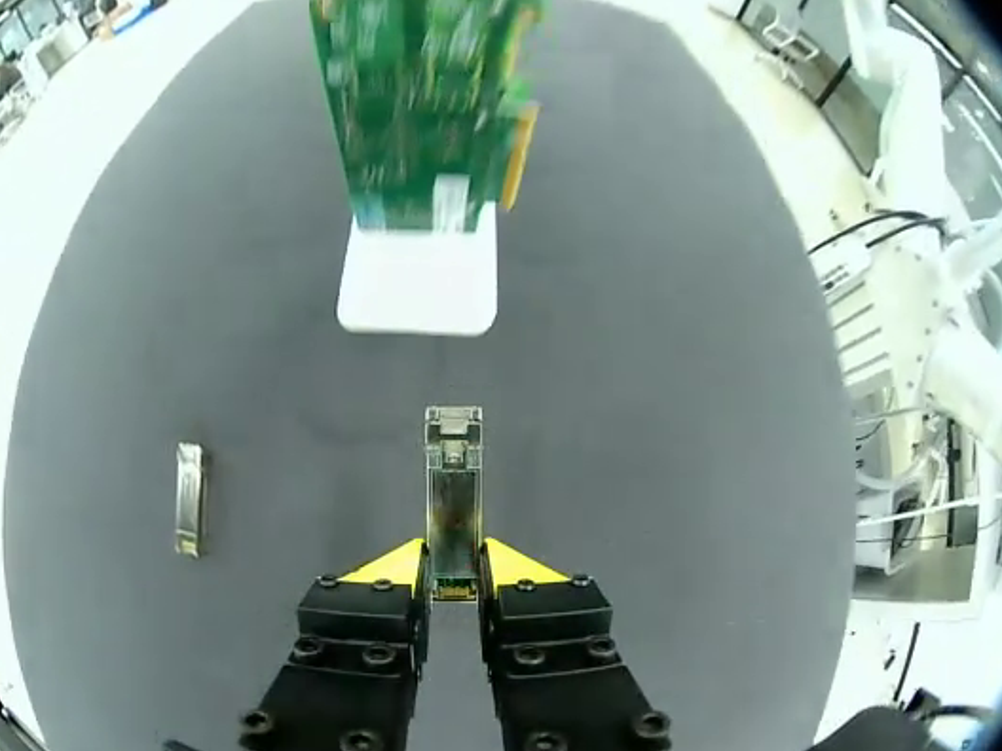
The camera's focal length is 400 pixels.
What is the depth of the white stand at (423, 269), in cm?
21.3
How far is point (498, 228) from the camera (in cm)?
22.1
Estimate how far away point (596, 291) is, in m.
0.21
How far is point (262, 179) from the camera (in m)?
0.22
